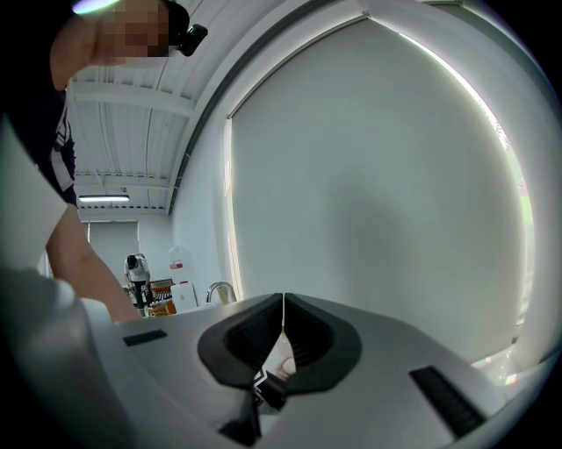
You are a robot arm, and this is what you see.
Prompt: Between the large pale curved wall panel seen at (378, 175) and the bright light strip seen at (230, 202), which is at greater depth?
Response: the bright light strip

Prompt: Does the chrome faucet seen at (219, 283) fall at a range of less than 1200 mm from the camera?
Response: yes

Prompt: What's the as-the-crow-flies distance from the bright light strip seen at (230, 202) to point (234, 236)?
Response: approx. 280 mm

